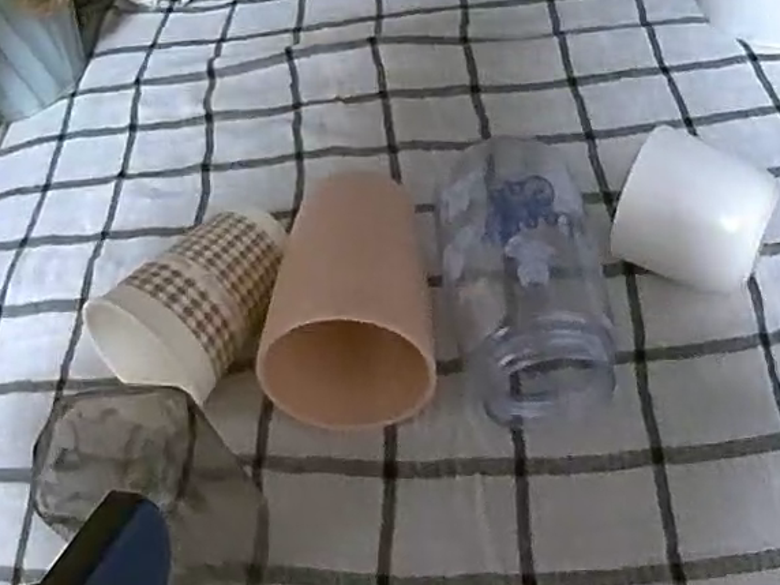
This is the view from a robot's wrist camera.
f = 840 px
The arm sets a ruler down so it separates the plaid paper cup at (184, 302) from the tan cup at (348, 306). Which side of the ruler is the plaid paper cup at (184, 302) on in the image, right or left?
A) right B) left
B
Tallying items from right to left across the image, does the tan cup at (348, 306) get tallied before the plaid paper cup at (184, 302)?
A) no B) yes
B
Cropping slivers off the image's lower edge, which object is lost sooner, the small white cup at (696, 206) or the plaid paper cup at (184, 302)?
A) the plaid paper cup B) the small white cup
A
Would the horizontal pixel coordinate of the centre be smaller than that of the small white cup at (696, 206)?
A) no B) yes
B
